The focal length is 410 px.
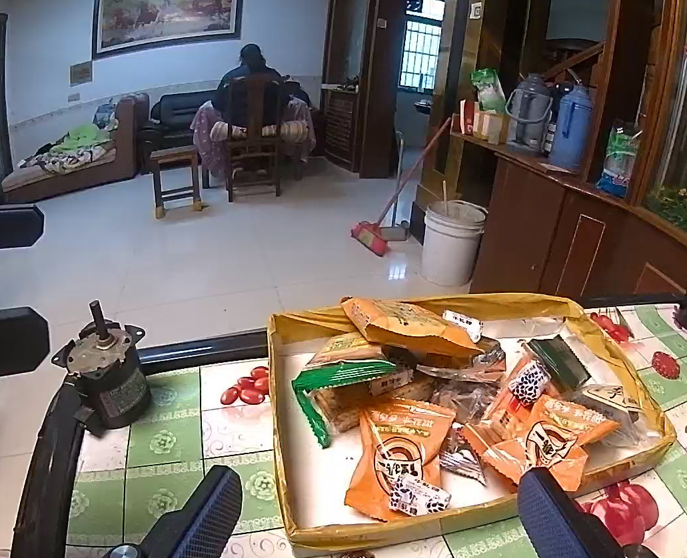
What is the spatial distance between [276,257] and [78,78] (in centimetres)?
421.3

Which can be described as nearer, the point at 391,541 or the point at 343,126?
the point at 391,541

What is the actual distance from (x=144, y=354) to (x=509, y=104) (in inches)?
68.00

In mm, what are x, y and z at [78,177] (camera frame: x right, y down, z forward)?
(-2891, -1259, 3756)

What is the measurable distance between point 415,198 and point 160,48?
3.869m

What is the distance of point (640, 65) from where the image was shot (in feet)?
3.674

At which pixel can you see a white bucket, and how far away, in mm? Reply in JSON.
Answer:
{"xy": [452, 242], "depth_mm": 1908}

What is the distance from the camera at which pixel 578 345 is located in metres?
0.345

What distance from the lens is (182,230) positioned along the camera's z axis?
2610 millimetres

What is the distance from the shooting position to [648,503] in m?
0.206

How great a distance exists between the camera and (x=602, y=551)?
54 millimetres

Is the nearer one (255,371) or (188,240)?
(255,371)

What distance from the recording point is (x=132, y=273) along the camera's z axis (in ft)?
6.881

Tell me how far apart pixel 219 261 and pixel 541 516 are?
88.71 inches

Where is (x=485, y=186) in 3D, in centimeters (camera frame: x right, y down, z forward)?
(74.2, -52.2, 208.0)

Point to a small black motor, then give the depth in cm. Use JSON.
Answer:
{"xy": [107, 381], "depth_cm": 24.4}

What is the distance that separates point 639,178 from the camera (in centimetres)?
111.5

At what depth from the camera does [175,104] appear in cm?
420.2

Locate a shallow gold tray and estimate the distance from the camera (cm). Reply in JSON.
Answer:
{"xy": [367, 533], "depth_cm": 17.6}
